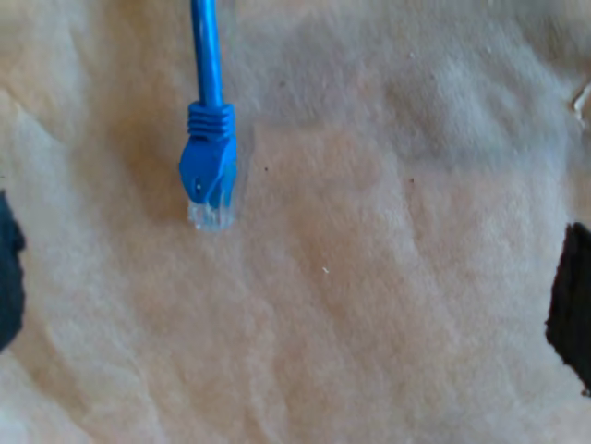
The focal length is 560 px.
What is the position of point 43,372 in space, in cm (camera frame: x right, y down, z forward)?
(-8.4, 4.9, 18.4)

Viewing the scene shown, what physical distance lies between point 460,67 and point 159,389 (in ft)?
0.462

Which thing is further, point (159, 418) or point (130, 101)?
point (159, 418)

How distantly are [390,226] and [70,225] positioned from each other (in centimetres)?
9.7

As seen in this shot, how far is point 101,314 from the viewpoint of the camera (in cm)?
18.1

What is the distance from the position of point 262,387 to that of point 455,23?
0.425 ft

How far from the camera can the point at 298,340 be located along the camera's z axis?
0.614 ft

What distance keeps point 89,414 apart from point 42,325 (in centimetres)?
3.5

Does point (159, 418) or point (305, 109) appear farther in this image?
point (159, 418)

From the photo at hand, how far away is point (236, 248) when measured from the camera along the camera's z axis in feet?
0.582

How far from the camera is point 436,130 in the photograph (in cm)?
16.5

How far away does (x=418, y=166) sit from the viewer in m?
0.168

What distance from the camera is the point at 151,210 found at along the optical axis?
0.172 metres

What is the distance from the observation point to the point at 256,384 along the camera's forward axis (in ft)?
0.631

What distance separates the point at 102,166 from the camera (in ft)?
0.547

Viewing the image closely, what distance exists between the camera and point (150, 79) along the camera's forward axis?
6.26 inches

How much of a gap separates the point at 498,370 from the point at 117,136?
5.57 inches

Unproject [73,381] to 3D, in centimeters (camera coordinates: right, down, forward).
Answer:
(-7.5, 5.3, 18.6)

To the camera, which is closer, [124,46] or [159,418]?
[124,46]

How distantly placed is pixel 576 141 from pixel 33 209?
0.160 meters

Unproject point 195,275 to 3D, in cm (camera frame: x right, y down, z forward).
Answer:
(-3.4, 1.8, 18.0)
